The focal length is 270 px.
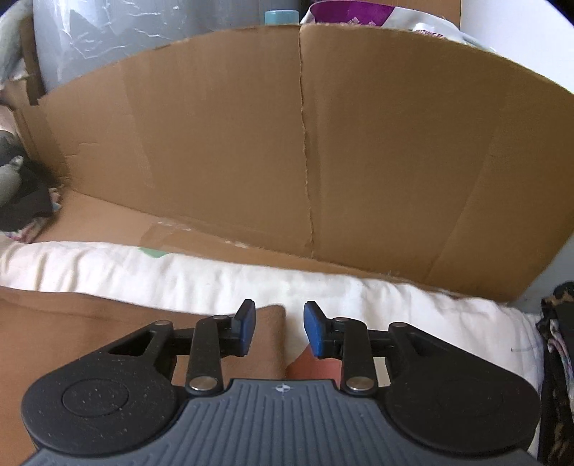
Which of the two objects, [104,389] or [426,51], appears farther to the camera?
[426,51]

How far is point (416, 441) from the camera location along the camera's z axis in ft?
0.12

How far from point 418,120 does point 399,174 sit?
1.66 inches

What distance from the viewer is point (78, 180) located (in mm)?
401

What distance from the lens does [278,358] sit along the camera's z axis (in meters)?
0.16

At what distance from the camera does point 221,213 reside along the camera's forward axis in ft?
0.92

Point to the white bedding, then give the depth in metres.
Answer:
(251, 276), 0.240 metres

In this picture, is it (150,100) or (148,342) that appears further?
(150,100)

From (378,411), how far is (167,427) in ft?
0.15

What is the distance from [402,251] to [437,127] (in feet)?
0.37

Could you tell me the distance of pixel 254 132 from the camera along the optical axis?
19.5 centimetres

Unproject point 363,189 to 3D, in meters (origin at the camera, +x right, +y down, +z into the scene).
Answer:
(0.057, -0.038, 0.184)

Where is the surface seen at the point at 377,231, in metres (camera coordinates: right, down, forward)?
(0.075, -0.009, 0.207)

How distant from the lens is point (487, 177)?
130mm

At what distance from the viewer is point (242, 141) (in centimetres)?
20.6

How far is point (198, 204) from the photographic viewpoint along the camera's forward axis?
0.940 feet

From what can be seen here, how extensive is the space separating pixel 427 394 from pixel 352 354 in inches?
1.00

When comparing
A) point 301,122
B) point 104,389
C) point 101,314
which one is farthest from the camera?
point 101,314
